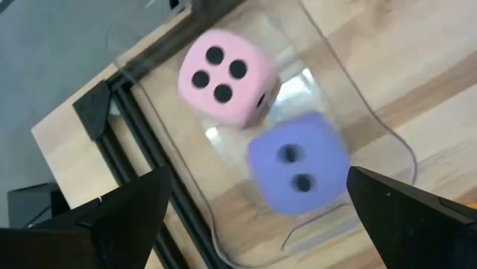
The vector from the purple die at [298, 164] to the pink die at [227, 68] has a length of 4.1 inches.
The purple die at [298, 164] has a width of 3.3 inches.
